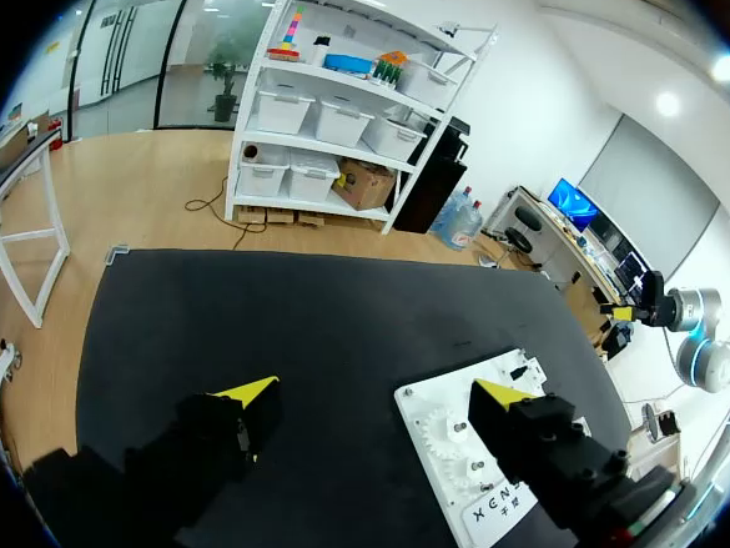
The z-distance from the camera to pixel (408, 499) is 192 mm.
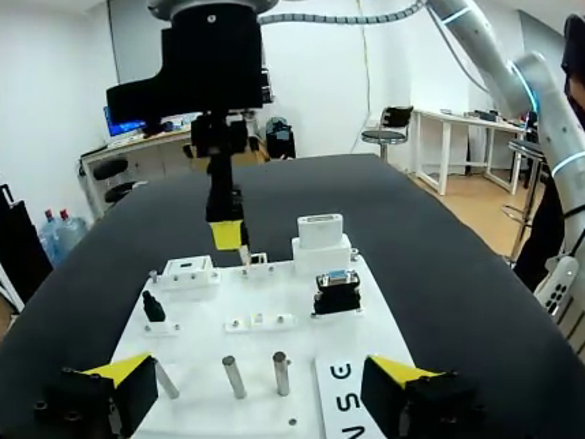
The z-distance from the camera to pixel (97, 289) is 305 mm.
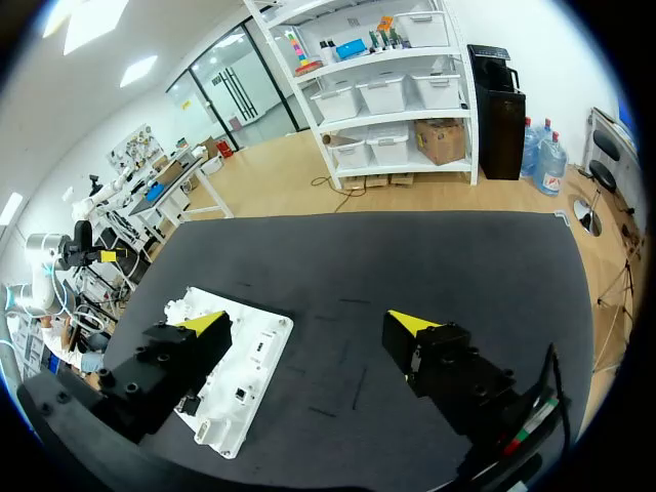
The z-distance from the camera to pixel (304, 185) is 1963 mm.
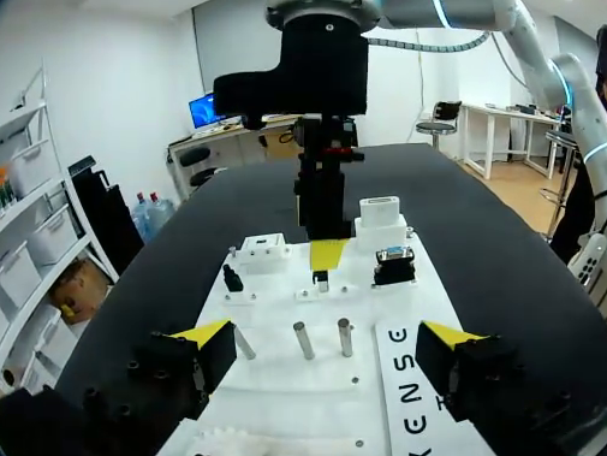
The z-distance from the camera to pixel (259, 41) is 2464 mm.
